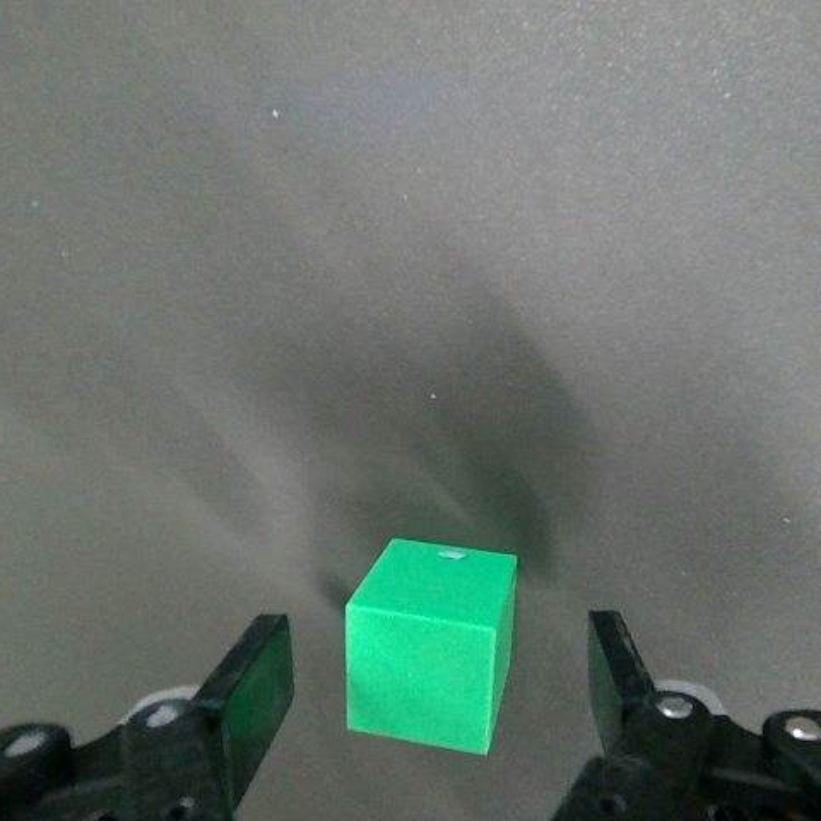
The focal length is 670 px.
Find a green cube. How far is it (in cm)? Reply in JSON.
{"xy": [428, 647], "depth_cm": 14.7}
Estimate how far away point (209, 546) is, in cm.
19.4
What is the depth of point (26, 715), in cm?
22.9
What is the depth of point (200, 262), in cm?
16.9
